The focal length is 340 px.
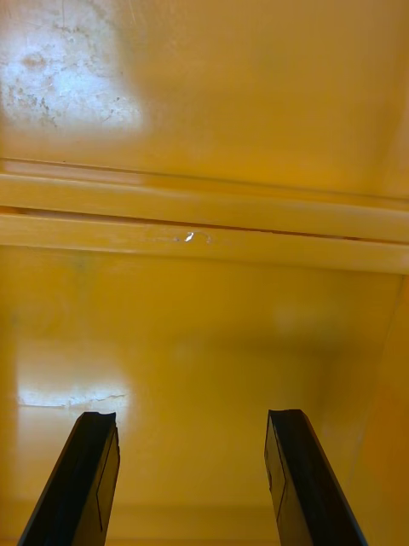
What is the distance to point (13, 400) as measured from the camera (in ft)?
0.82

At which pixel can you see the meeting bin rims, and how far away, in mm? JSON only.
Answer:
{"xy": [204, 221], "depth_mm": 155}

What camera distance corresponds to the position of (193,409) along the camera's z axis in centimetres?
25.8

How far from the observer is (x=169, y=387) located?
0.25 metres

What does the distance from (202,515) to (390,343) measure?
0.706 feet

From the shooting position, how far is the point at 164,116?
0.20m

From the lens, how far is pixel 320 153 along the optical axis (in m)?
0.21

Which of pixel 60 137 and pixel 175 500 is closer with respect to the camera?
pixel 60 137

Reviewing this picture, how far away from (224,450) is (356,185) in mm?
224

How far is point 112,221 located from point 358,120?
0.17 metres

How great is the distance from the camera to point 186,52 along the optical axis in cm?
19.3

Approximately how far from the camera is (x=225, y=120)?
20.4 centimetres

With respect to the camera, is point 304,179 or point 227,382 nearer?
point 304,179

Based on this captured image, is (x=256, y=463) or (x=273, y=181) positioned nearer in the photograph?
(x=273, y=181)

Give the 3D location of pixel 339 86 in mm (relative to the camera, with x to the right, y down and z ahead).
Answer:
(87, -108, 201)

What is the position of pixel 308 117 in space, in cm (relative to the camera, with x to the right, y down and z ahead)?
(6.9, -9.1, 20.5)

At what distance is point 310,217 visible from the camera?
15.6 cm

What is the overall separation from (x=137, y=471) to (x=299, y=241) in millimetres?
233
